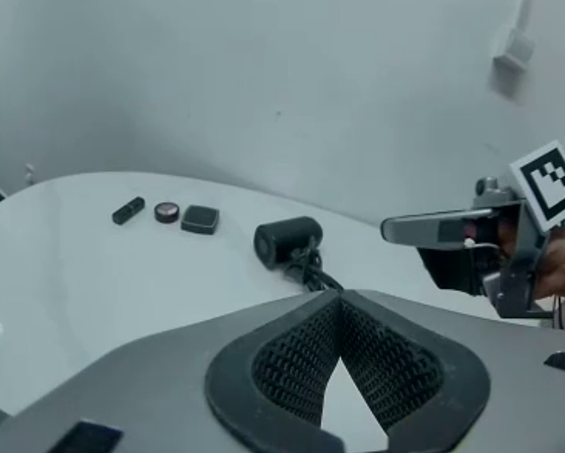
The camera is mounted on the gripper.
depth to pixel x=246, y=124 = 56.6 cm
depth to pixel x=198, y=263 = 41.0 cm
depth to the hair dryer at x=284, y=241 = 40.0 cm
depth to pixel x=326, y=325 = 10.4 cm
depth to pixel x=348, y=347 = 10.6 cm
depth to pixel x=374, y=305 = 9.8 cm
